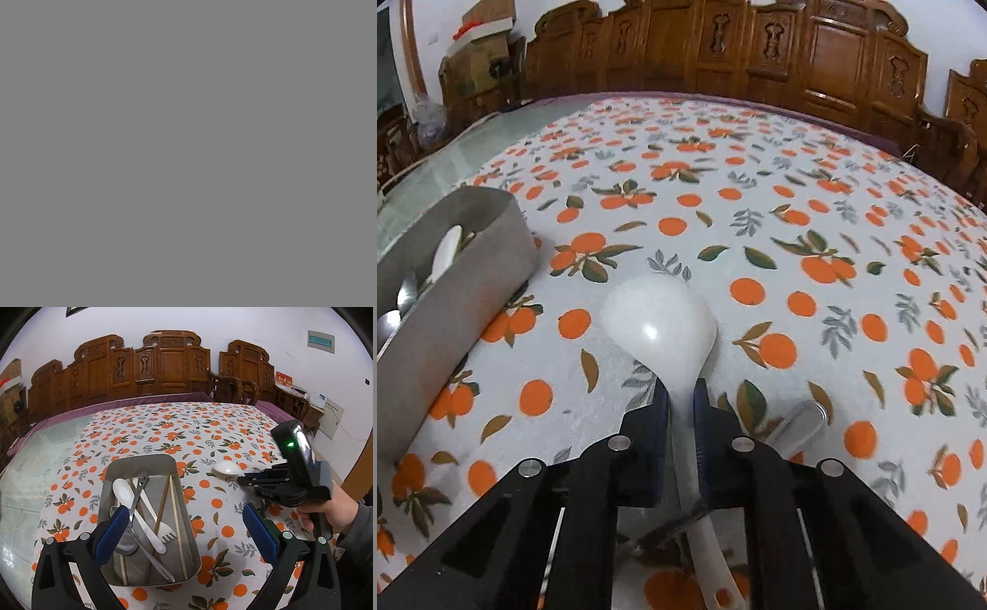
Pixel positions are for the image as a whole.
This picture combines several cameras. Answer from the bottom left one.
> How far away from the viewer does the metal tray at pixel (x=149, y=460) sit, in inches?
10.2 in
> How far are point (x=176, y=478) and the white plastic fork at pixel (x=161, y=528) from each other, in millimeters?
89 mm
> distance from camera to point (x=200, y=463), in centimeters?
32.5 cm
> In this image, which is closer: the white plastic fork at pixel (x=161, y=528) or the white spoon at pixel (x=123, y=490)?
The white plastic fork
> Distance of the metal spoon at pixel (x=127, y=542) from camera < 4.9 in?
Nope
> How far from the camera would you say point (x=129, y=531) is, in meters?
0.192 m
